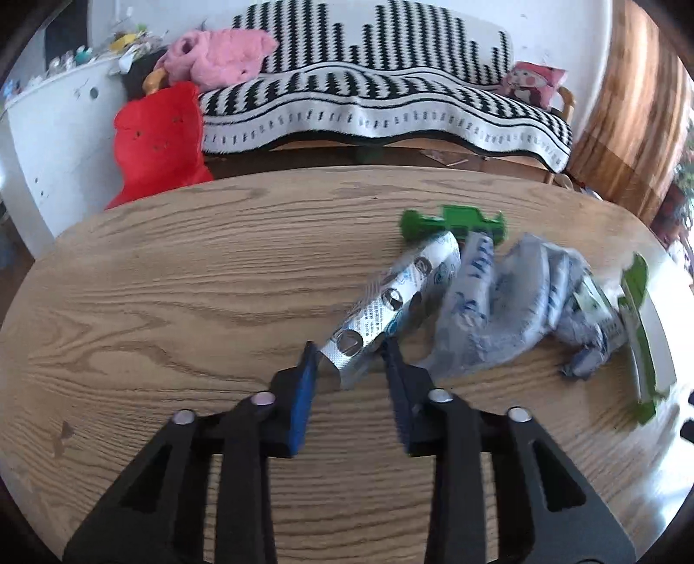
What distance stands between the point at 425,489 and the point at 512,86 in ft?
4.453

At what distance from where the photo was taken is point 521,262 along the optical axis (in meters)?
0.116

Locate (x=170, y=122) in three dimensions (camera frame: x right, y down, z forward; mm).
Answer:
(-543, -485, 574)

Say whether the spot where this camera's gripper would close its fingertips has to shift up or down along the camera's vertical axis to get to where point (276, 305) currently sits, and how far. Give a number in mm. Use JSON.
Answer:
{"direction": "up", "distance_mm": 20}

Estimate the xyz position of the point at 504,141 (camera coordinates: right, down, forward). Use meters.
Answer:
(0.545, -0.484, 0.717)

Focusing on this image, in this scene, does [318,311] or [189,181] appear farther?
[189,181]

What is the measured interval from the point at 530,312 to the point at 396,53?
4.368 ft

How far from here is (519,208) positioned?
0.241 m

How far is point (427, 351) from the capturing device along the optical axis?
139 mm

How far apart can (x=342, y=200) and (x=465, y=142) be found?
73.1 centimetres

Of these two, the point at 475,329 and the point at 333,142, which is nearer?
the point at 475,329

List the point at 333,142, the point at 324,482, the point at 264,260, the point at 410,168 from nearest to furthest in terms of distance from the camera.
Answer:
the point at 324,482 → the point at 264,260 → the point at 410,168 → the point at 333,142

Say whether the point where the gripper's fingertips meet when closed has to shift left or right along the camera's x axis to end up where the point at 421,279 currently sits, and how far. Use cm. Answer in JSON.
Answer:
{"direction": "right", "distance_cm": 3.9}

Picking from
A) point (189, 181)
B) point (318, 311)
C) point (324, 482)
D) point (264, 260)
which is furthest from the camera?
point (189, 181)

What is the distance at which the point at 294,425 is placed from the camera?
0.069 m

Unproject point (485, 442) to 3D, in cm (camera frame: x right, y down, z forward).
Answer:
(4.1, 4.9, 6.1)

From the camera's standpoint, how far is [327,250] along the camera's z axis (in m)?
0.189

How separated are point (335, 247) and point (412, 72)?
1.224 metres

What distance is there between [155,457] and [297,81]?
900 mm

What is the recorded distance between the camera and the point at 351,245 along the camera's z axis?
0.193 metres

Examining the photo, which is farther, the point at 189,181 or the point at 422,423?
the point at 189,181

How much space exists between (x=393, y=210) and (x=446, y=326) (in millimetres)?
135

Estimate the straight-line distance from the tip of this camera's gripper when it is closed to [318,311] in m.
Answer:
0.035

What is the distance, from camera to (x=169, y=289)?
0.539 feet

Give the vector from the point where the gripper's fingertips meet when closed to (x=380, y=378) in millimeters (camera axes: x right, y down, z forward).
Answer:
(17, 15, -1)

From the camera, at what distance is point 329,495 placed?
90 millimetres

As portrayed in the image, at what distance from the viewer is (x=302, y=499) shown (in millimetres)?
88
